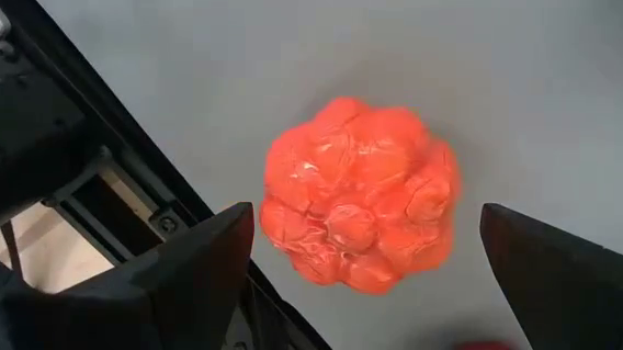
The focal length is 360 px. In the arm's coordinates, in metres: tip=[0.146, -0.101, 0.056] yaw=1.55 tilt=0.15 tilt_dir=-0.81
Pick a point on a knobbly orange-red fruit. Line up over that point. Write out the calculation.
Knobbly orange-red fruit: at (360, 196)
Spot straight below the gripper: (370, 208)
Gap right in the image ≈ -0.003 m
Gap up in the image ≈ 0.002 m
Image right, in the arm's axes = (cos(yaw), sin(yaw)) = (cos(1.55), sin(1.55)) = (0.021, 1.000)
Image up, in the arm's axes = (-sin(yaw), cos(yaw)) = (-1.000, 0.021)
Move = gap right · image right + gap up · image up = -0.003 · (0.021, 1.000) + 0.002 · (-1.000, 0.021) = (-0.002, -0.003) m
Goal = tip + move = (0.146, -0.101) + (-0.002, -0.003) = (0.144, -0.104) m
Length of the move = √((-0.002)² + (-0.003)²) = 0.004 m
Already lined up (within 0.02 m)? 0.004 < 0.02, so yes
